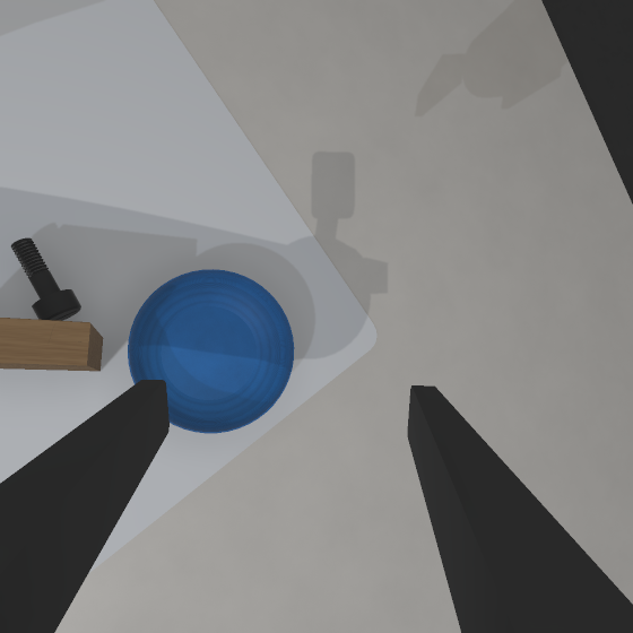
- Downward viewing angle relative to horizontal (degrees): 70
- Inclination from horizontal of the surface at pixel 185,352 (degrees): 0
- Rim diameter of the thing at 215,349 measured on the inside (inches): 5
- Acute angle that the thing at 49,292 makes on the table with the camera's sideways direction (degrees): 60
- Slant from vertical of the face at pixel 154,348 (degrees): 59
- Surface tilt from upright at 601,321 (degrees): 90
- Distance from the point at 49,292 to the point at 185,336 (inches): 4
